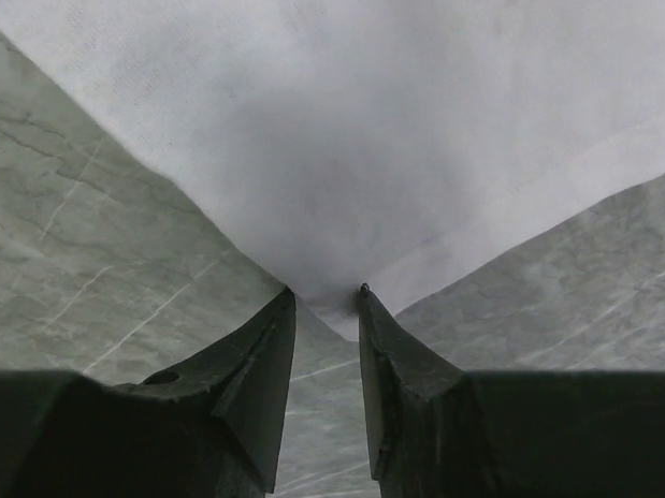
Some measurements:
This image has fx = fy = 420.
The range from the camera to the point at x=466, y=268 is 6 in.
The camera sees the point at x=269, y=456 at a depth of 4 in.
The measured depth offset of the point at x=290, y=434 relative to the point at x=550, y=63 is 5 in.
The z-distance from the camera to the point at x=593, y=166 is 5 in.
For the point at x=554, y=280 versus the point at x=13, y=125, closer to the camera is the point at x=13, y=125.
